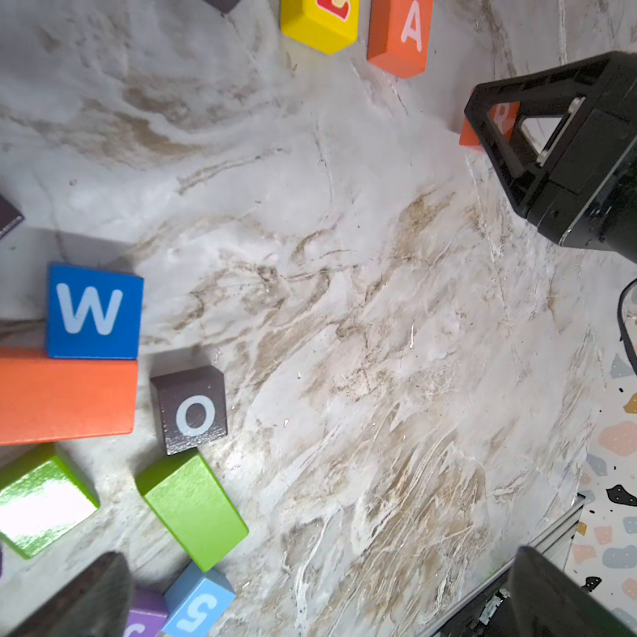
Side offset from my fingertips to the long green block seen at (34, 499)?
A: 4.1 inches to the left B: 4.1 inches to the right
A
How far ahead of your fingertips is the yellow cube, counting only the way the gripper faces?
A: 2.0 inches B: 5.3 inches C: 8.5 inches D: 3.3 inches
B
In the wrist view, how should the gripper be shifted to sit in line with the yellow cube?
A: 0.0 inches to the left, 5.1 inches down B: 0.0 inches to the left, 5.1 inches up
B
remaining TCP advance to the long green block seen at (34, 499)?
A: 2.3 inches B: 1.5 inches
B
